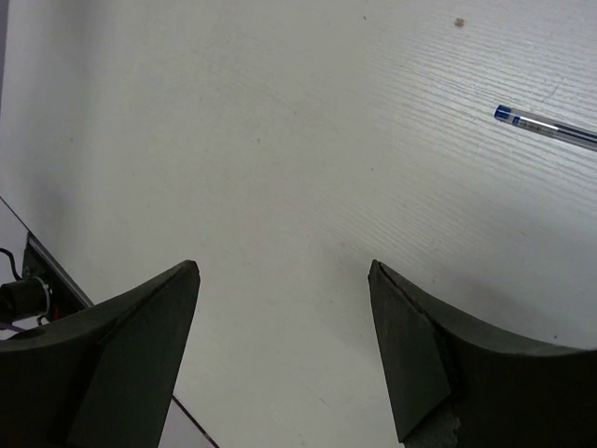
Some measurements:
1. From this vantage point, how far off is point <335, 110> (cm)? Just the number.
30.0
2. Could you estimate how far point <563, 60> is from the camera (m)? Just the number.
0.216
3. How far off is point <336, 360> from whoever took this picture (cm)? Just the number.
32.6
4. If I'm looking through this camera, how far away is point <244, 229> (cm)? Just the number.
36.7
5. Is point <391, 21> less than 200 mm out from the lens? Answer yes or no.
no
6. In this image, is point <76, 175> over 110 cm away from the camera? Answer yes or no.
no
